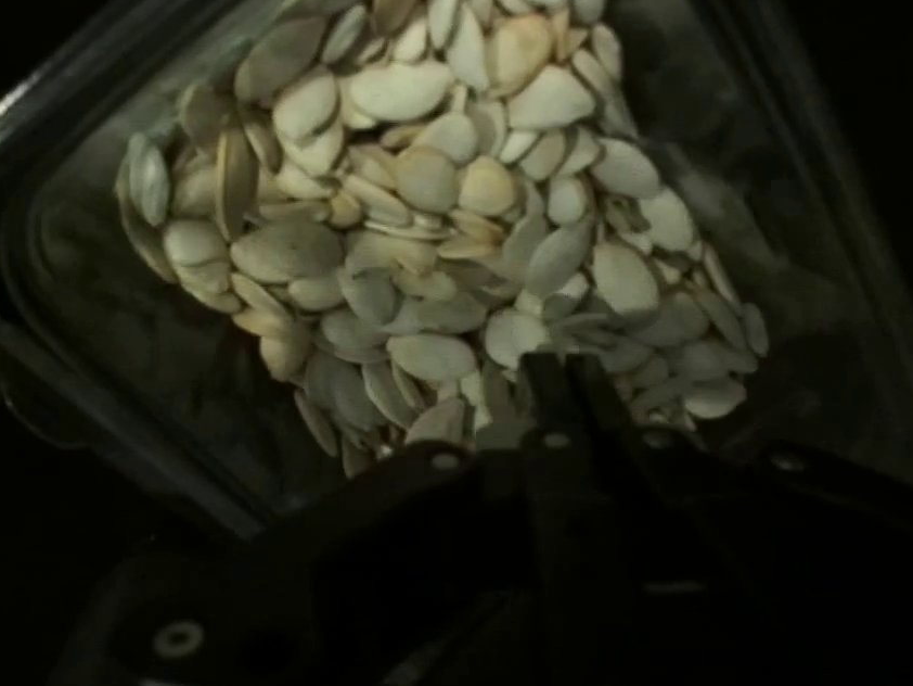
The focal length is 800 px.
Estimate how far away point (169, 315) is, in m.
0.166
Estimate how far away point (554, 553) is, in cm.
9.3
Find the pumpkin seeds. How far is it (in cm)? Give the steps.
Pixel: (449, 208)
Endpoints: (237, 325), (640, 136)
Apparent span = √((640 - 237)² + (325 - 136)²) = 445 px
Real span ≈ 9.7 cm
Depth = focal length · real span / apparent span = 800 · 9.7 / 445 = 17.4 cm
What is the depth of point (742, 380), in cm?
20.3
